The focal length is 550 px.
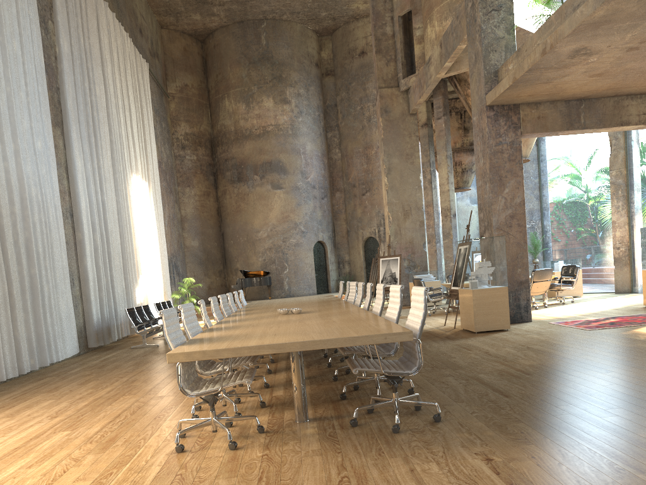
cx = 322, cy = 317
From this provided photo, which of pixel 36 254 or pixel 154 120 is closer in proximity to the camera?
pixel 36 254

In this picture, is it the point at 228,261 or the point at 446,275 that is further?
the point at 228,261

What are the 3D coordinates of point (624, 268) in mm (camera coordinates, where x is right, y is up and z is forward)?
(7867, 1271, 14448)

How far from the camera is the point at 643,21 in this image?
6.62 meters

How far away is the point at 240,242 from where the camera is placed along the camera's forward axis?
23.4m

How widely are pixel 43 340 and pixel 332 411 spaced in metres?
6.30

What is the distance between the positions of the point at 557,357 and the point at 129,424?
15.4ft

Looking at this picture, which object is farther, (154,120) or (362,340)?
(154,120)

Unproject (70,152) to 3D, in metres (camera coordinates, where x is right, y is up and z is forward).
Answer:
(-5.13, 3.34, 11.25)

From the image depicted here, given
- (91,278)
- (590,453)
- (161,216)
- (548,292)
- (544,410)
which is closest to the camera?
(590,453)

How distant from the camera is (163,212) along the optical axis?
777 inches

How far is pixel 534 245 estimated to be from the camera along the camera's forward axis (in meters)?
15.8

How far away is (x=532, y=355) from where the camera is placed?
260 inches

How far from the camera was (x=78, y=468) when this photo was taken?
12.5 feet

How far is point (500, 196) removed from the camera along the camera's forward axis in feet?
32.2

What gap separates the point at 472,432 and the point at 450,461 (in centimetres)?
61

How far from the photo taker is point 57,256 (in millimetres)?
10042

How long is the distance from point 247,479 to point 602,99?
9.70 meters

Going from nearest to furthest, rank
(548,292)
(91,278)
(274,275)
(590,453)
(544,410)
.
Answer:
1. (590,453)
2. (544,410)
3. (91,278)
4. (548,292)
5. (274,275)

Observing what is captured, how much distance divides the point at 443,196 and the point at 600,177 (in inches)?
845

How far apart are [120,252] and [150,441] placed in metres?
10.4

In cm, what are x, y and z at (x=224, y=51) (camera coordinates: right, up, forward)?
(-405, 1090, 2273)

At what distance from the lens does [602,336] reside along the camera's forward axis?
25.1 feet
